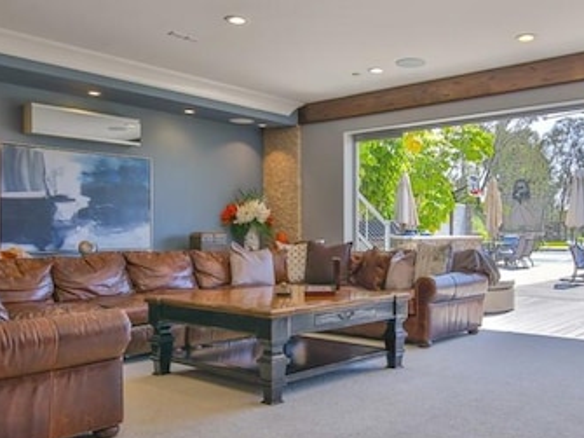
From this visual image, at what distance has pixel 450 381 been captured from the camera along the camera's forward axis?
4.18 metres

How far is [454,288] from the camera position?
5663 millimetres

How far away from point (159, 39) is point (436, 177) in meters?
6.67

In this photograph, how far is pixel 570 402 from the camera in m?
3.56

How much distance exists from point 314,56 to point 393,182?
4.04 metres

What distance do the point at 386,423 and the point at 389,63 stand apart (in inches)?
152

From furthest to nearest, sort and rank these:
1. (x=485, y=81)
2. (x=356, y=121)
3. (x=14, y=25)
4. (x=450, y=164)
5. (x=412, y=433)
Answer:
(x=450, y=164) → (x=356, y=121) → (x=485, y=81) → (x=14, y=25) → (x=412, y=433)

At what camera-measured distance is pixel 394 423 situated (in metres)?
3.31

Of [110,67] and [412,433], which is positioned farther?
[110,67]

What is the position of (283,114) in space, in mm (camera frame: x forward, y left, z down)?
(8012, 80, -1321)

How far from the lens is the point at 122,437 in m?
3.31

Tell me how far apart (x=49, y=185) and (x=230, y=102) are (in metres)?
2.16

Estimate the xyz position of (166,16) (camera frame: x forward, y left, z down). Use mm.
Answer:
(4947, 922, -1526)

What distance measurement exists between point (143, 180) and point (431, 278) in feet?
11.6

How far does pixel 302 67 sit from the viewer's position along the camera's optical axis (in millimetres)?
6311

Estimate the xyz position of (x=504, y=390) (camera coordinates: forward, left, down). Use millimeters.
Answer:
(3902, -1408, 1132)

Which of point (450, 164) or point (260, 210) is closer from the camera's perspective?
point (260, 210)

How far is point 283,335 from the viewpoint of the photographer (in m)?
3.87

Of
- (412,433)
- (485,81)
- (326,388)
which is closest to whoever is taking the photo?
(412,433)

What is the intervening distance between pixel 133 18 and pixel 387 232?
4.79 meters

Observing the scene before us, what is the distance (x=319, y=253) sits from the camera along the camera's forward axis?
665 cm

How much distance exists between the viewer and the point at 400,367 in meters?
4.63

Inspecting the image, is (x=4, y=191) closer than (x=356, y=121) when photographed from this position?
Yes
